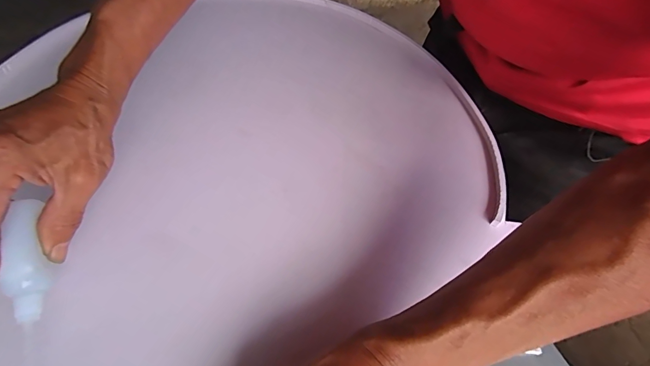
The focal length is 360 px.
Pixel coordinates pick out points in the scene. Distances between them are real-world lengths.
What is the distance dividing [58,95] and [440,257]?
316mm

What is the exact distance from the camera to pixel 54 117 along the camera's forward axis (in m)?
0.226

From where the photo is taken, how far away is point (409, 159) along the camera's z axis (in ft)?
1.287

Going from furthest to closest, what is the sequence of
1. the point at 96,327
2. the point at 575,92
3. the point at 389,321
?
the point at 575,92 > the point at 96,327 > the point at 389,321

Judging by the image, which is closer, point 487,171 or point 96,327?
point 96,327

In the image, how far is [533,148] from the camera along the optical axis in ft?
1.374

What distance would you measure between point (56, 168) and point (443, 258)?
0.298 m

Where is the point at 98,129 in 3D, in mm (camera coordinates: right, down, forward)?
(-156, -37, 244)

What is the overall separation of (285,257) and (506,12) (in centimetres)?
27.0

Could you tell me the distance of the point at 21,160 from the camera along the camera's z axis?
0.681 feet

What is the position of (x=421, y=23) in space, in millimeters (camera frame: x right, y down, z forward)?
(564, -936, 2132)

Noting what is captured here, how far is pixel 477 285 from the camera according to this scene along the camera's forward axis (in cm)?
22.7

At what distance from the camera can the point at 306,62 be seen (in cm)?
47.4

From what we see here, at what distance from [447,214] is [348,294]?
0.130 m

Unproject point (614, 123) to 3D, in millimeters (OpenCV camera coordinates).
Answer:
(281, -58, 361)

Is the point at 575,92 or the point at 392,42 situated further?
the point at 392,42

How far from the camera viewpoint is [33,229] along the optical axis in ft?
0.784

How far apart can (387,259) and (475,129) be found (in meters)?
0.200

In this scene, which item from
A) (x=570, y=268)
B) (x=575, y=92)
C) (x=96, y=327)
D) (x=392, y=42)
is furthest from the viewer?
(x=392, y=42)

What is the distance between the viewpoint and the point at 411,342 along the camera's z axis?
0.216 metres

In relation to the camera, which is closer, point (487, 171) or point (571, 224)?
point (571, 224)

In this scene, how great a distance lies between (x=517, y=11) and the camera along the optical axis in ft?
0.909

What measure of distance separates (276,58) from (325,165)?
0.192 metres
